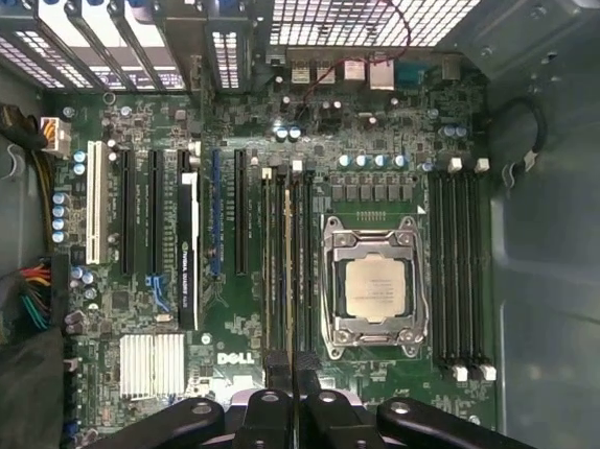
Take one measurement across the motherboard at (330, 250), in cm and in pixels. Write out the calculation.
Physical size ≈ 30.3 cm
Endpoints: (72, 263), (489, 243)
Size in the image = √((489 - 72)² + (263 - 243)²) = 417 px
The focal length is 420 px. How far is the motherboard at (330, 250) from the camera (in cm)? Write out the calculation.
Distance = focal length × physical size / size in the image = 420 × 30.3 / 417 = 30.5 cm
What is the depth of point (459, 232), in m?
0.303
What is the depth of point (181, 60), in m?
0.245
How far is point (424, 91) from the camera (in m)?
0.312
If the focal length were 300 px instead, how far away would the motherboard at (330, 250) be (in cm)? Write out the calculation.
Distance = focal length × physical size / size in the image = 300 × 30.3 / 417 = 21.8 cm
